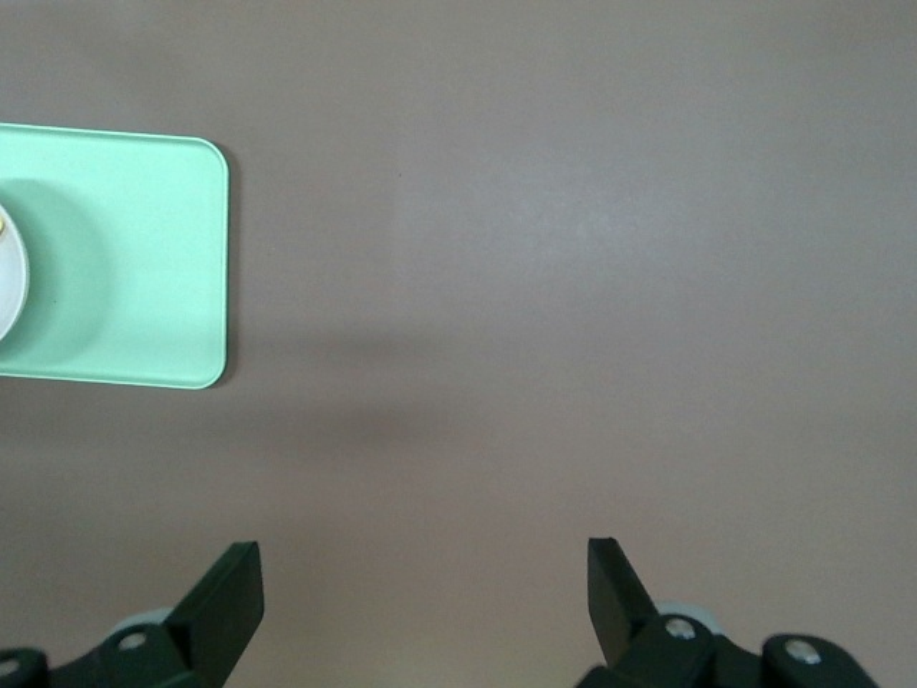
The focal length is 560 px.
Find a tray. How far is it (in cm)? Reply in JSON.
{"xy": [119, 215], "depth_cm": 58.7}
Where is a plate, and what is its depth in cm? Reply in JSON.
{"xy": [15, 261], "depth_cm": 58.9}
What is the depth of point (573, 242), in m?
0.590
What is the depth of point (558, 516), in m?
0.632
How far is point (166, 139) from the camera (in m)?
0.576
